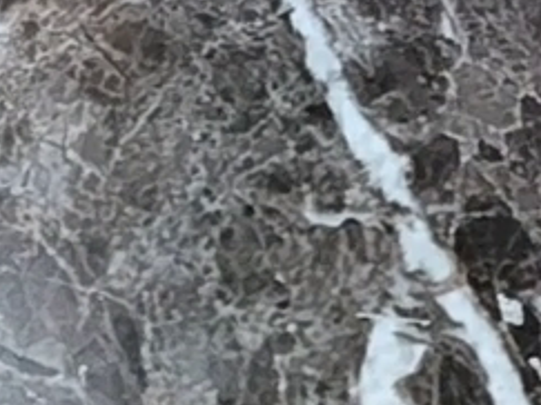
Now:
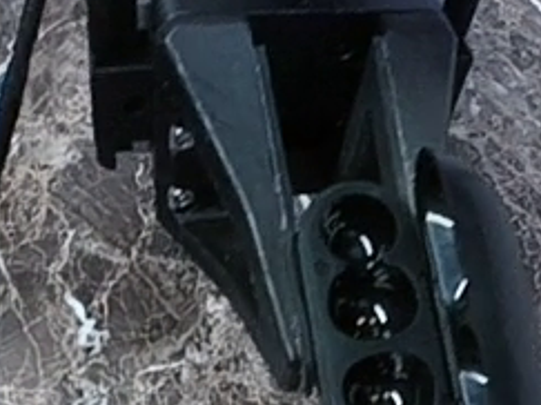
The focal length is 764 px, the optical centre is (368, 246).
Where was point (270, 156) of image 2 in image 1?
out of view
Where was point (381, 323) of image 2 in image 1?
out of view
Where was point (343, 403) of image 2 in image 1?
moved
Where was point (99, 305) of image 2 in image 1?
out of view
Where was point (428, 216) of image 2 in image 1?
out of view
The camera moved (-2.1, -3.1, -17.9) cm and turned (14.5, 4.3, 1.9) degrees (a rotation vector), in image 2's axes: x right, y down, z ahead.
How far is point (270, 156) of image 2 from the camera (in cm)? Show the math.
Same point in image 1: out of view, so can't triangulate
Depth by eye ≈ 15.2 cm
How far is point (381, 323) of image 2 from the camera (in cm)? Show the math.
Same point in image 1: out of view, so can't triangulate
Depth by eye ≈ 14.3 cm
